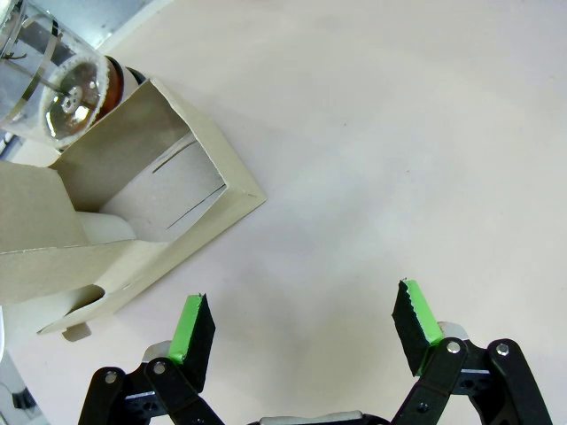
(1) I'd like the distance from the camera to the desk at (x=373, y=132). Report lengths in m. Reply in plain English.
Solution: From the viewpoint of this photo, the desk at (x=373, y=132) is 0.233 metres away.
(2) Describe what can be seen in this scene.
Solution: An open cardboard holder sits on the left side of a pale, mostly empty surface, with a clear container behind it in the top left corner. Two black gripper fingers with green on their tips reach in from the bottom edge.
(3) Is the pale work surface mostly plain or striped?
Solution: Plain
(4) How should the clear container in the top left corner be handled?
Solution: Gently, keeping it upright
